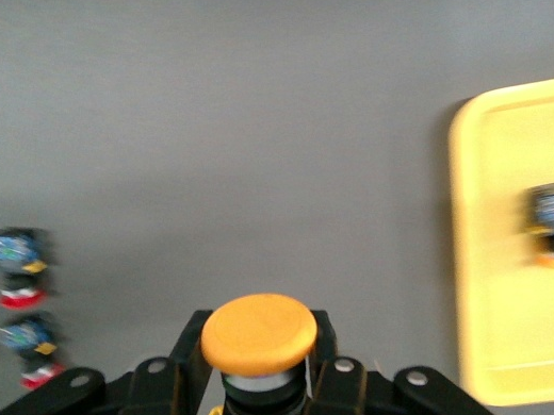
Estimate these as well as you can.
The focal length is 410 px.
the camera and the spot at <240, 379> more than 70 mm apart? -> Yes
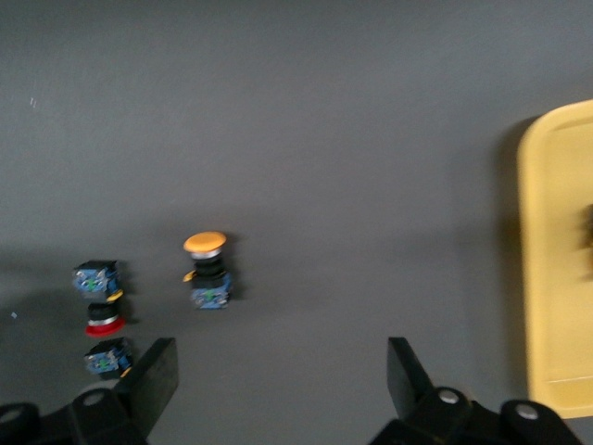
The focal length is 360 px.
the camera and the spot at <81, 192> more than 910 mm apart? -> No
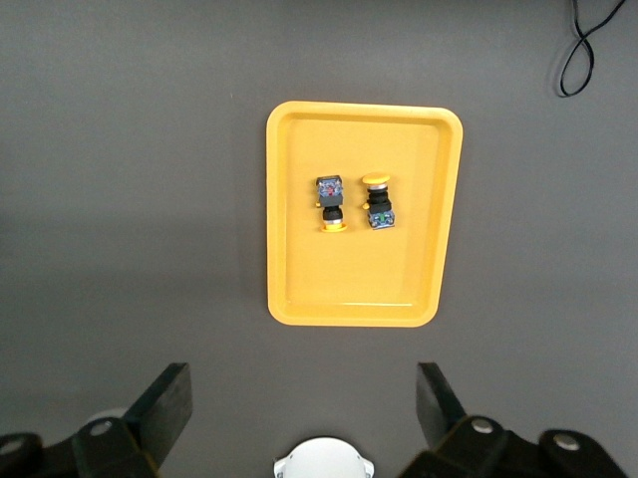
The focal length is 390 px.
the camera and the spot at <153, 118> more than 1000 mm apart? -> No
